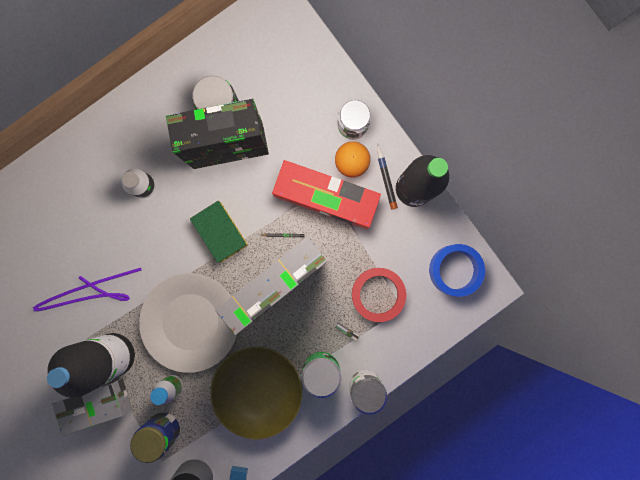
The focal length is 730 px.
How far from the camera would you say the bottle at 89,364 is (meters)? Leave out the unit. 1.20
Distance of pixel 123,354 from the lens (meters)? Leave out the unit. 1.37
For this image, is the box at 92,407 less than 2.2 m away from the camera? Write 1 for yes and 0 for no. 1
Give the depth of pixel 409,126 relative to the camera. Measure in meters. Leave out the unit. 2.33
